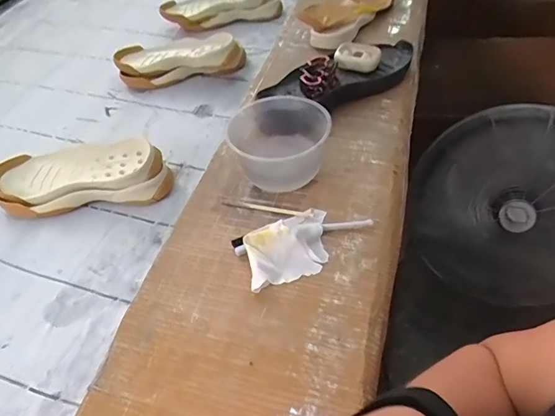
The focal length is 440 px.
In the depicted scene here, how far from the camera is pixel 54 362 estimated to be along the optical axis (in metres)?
0.488

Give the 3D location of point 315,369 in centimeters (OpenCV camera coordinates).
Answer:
(3.6, 15.6, 42.4)

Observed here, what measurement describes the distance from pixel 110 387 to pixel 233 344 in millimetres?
124

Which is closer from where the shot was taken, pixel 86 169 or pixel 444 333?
pixel 86 169

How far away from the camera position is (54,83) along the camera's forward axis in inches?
36.63

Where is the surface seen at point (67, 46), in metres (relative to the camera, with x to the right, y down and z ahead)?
(-0.515, -0.398, 1.075)

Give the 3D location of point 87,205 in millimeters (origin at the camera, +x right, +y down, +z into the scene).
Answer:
(-285, -4, 656)

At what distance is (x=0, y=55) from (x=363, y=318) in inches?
42.71

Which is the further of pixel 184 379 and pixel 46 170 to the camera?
pixel 46 170

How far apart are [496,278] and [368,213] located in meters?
0.985

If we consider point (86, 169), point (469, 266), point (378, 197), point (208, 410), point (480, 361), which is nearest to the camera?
point (480, 361)

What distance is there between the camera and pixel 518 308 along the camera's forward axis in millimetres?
1066

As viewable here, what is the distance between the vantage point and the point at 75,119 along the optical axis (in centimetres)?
83.1

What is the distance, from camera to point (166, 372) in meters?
0.431

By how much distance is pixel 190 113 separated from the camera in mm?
821

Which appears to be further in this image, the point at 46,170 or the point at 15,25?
the point at 15,25

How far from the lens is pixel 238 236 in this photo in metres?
0.546

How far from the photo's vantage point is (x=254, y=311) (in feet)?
1.537

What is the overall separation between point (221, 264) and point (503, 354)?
31.0 centimetres

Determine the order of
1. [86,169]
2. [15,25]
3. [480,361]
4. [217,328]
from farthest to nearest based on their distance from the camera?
[15,25], [86,169], [217,328], [480,361]

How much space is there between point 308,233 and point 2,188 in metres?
0.477

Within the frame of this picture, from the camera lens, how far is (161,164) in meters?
0.652

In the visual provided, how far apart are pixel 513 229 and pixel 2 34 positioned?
1.380 meters
